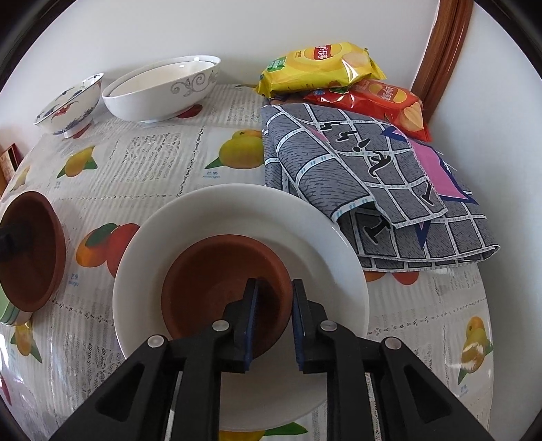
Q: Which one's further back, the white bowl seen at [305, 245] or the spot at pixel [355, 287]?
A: The white bowl seen at [305, 245]
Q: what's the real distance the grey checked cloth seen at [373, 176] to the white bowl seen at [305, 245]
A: 114 mm
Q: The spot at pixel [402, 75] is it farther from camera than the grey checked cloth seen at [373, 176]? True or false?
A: True
